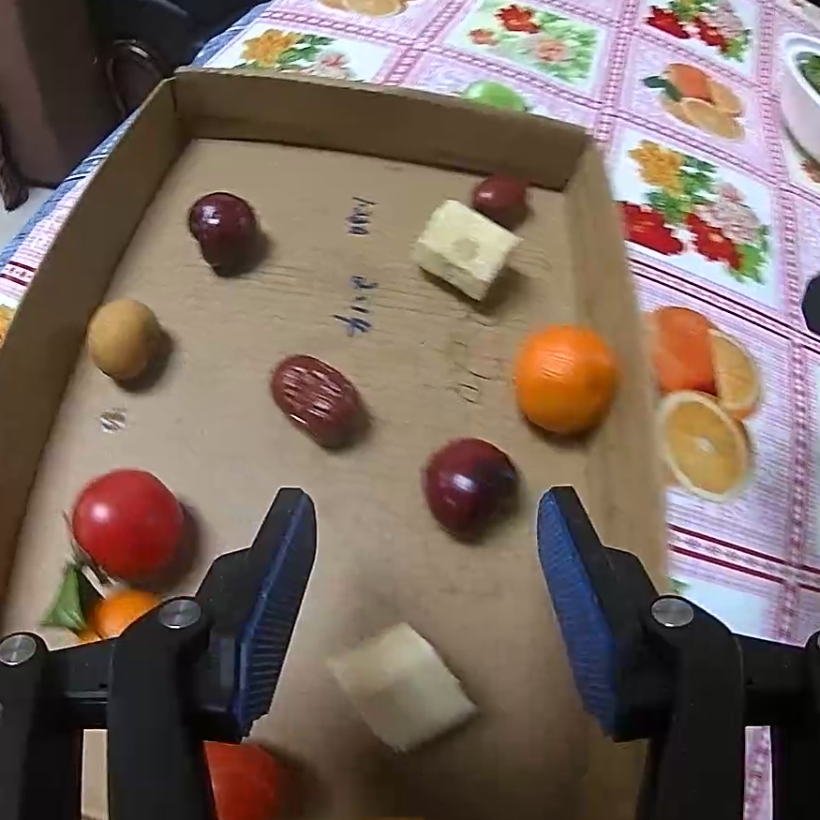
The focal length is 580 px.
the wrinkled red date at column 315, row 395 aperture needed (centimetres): 2.2
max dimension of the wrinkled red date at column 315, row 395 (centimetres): 3.3
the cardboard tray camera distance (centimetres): 25.9
